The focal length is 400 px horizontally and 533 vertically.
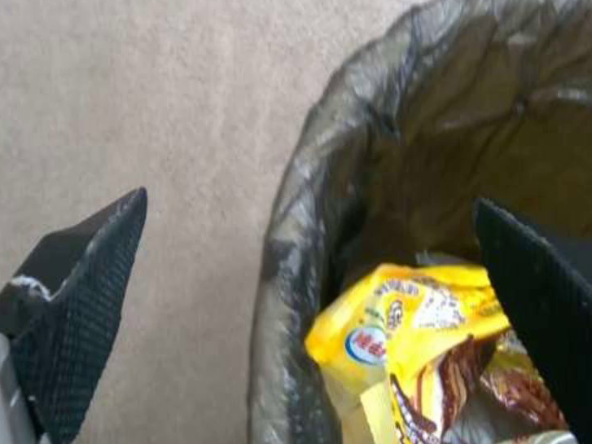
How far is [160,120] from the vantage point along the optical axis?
403 millimetres

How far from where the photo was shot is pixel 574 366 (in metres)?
0.086

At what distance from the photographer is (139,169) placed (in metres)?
0.384

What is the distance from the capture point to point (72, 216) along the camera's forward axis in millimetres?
360

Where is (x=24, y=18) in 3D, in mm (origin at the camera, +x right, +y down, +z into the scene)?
(-304, -171, 416)

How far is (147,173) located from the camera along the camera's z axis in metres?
0.384

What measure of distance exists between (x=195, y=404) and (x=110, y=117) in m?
0.231

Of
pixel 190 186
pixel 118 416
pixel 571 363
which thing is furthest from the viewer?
pixel 190 186

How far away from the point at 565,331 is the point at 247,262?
307mm

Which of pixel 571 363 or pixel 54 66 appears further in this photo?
pixel 54 66

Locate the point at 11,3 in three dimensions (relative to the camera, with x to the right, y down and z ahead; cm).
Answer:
(-32.2, -18.6, 42.0)

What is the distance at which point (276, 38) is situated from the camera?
0.459 m

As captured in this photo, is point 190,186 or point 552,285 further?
point 190,186

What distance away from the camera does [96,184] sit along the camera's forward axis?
0.371 m

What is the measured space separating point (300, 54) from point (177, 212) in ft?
0.655

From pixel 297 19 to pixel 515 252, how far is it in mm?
417

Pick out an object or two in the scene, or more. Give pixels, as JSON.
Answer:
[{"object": "wrapper", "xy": [403, 351]}]

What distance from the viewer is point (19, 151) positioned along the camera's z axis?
0.368m
